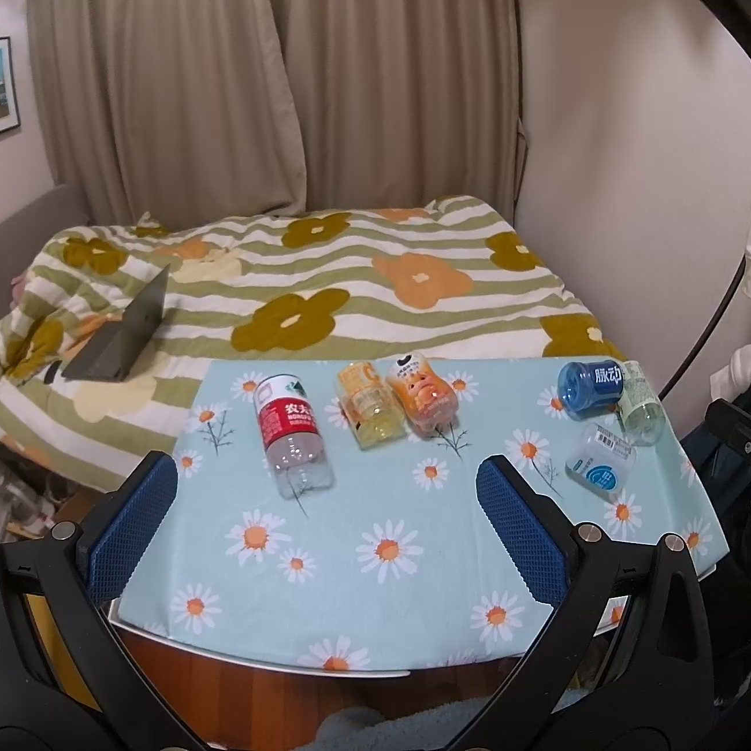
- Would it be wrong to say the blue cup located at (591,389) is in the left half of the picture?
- Yes
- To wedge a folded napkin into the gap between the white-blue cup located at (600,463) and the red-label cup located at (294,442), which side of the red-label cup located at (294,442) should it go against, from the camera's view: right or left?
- Right
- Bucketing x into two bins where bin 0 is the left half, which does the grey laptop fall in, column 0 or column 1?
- Column 0
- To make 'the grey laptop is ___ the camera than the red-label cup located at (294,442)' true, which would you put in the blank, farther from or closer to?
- Farther from
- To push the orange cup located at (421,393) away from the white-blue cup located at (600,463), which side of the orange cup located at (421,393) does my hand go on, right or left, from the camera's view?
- Right
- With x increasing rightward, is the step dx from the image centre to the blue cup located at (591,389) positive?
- Yes
